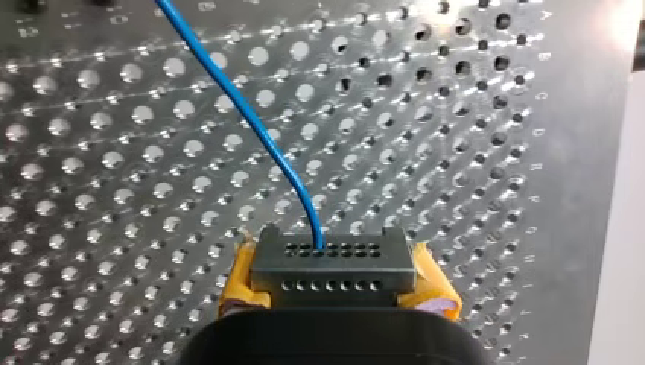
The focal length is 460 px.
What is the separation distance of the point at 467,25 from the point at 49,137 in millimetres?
212

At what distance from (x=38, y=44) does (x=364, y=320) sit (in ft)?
0.68

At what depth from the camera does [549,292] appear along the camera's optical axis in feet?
0.96

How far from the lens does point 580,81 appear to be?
242 mm

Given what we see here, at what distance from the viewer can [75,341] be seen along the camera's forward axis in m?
0.27

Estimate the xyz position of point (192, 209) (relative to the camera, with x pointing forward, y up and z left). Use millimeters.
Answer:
(247, -7, 71)

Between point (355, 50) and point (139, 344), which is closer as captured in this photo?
point (355, 50)

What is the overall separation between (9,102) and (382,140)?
18.2cm

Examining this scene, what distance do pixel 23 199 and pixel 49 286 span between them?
52 millimetres

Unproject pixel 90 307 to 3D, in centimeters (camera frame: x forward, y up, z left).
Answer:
(26.3, -6.4, 13.4)

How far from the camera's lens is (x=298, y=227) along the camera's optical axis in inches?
10.14

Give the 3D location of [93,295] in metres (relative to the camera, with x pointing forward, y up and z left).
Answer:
(0.260, -0.057, 0.130)

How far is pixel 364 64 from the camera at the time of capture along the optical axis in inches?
9.02

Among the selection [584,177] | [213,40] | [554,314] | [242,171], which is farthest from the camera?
[554,314]

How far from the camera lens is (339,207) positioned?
0.26 m

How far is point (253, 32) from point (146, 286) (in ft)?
0.50

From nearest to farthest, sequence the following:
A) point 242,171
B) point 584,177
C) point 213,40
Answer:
point 213,40 < point 242,171 < point 584,177

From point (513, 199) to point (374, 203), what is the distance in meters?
0.08

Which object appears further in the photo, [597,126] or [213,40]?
[597,126]

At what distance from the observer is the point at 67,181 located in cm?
23.4

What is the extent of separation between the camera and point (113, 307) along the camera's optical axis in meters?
0.26

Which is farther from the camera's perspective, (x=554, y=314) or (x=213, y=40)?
(x=554, y=314)

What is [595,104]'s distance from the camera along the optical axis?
9.77 inches
